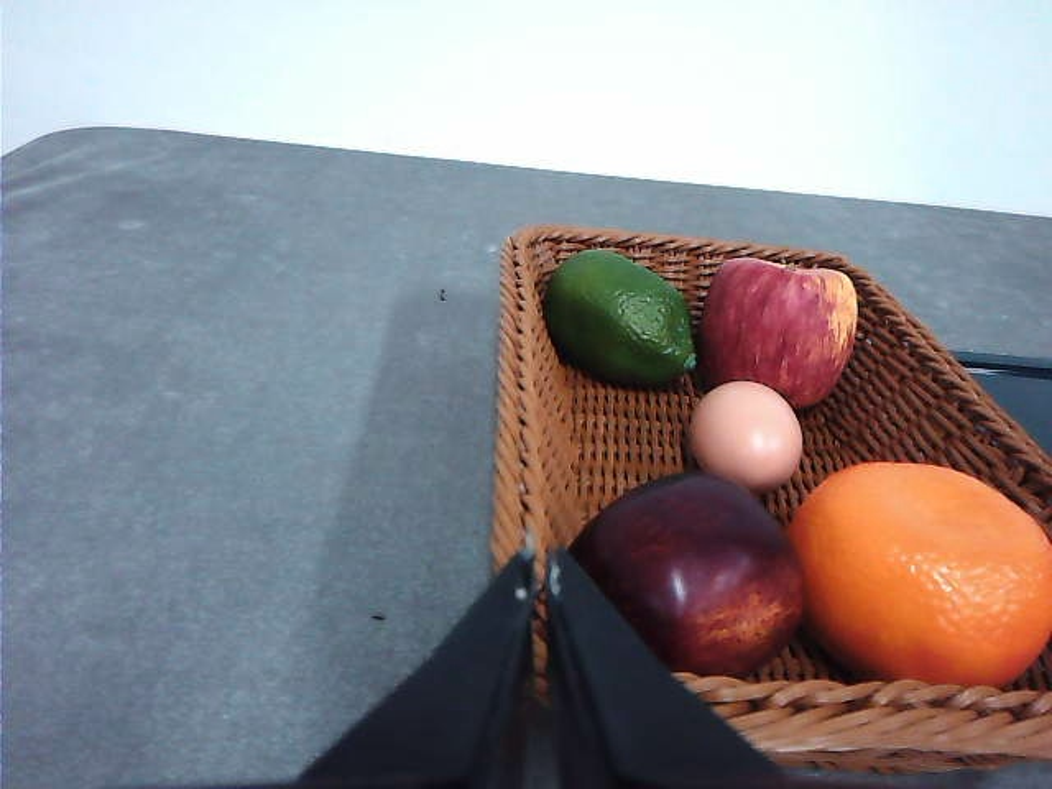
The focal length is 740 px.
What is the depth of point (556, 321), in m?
0.369
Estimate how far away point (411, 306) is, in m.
0.447
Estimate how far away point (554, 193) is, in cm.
66.0
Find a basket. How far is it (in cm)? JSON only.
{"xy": [543, 428], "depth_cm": 26.0}
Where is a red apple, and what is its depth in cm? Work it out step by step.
Position in the image: (781, 326)
Edges: (700, 320), (852, 345)
Size in pixels = √((852 − 700)² + (345 − 320)²) = 154 px
Physical size ≈ 6.9 cm
Distance from the camera = focal length × physical size / size in pixels = 740 × 6.9 / 154 = 33.2 cm
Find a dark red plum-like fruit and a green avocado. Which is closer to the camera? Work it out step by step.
Dark red plum-like fruit: pixel (699, 569), depth ≈ 19.8 cm
Green avocado: pixel (620, 318), depth ≈ 34.7 cm
Compare the depths: 19.8 < 34.7
Closer: dark red plum-like fruit
